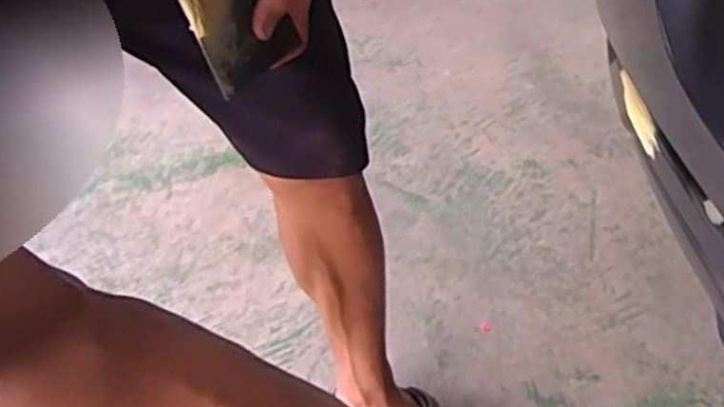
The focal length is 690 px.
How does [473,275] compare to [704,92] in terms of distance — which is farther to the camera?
[473,275]

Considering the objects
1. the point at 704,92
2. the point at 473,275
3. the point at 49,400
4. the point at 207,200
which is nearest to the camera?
the point at 49,400

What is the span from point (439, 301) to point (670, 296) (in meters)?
0.348

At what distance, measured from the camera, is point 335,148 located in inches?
24.48

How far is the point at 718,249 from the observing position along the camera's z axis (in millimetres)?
409

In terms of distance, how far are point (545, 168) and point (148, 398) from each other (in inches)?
42.64

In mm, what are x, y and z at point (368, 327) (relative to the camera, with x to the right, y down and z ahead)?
(10, 134, 777)

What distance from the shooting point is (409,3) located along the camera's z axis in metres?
1.911

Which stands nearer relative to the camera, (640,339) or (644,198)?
(640,339)

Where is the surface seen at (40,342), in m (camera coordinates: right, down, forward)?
(-0.118, 0.051, 0.286)

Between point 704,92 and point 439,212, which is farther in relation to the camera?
point 439,212

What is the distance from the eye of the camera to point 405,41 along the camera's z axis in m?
1.716

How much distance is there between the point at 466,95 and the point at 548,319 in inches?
24.65

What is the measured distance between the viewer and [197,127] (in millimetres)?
1611

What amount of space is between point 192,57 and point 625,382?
69.0cm

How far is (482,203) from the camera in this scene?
1.232 metres

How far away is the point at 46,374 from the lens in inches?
10.99

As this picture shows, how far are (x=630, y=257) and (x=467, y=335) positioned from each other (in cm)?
29.1

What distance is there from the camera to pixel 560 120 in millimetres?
1369

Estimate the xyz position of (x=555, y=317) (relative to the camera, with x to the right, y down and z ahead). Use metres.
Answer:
(0.288, 0.168, 1.014)

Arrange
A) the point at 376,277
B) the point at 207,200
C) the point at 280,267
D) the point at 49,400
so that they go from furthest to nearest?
the point at 207,200, the point at 280,267, the point at 376,277, the point at 49,400

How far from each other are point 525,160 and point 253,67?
0.861 meters

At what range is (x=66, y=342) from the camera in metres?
0.289
